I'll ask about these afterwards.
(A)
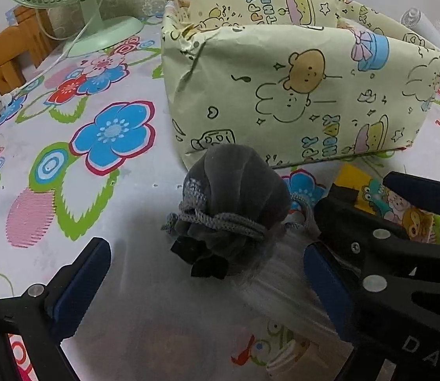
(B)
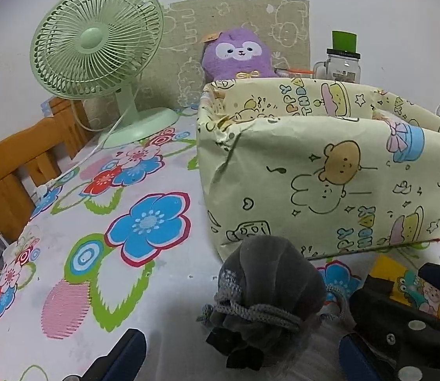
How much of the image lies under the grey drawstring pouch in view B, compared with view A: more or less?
Less.
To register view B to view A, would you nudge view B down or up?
Up.
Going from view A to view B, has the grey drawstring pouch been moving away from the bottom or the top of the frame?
The top.
